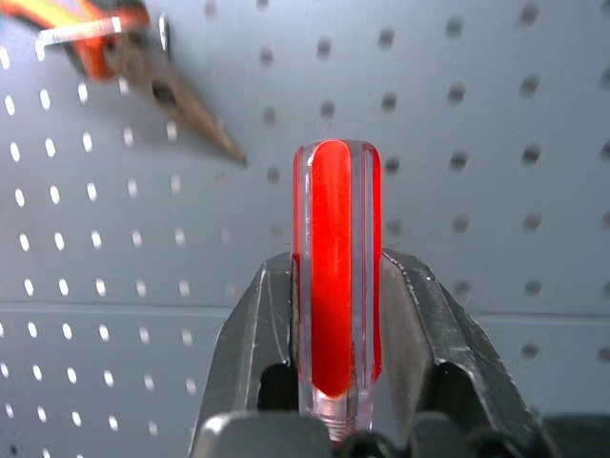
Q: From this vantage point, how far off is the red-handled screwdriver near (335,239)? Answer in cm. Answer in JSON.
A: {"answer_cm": 9.1}
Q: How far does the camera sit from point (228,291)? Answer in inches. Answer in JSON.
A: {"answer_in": 6.5}
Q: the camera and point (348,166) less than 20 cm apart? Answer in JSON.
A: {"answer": true}
